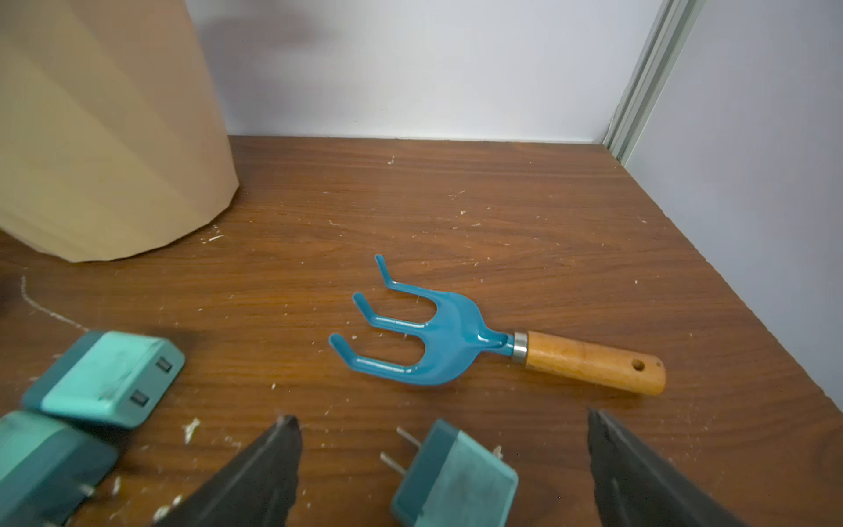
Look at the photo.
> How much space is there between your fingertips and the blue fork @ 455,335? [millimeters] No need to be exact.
105 mm
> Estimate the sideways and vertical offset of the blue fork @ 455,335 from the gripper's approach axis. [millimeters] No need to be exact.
right by 14 mm and down by 40 mm
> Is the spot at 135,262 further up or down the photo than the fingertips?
up
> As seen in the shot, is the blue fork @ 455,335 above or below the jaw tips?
above
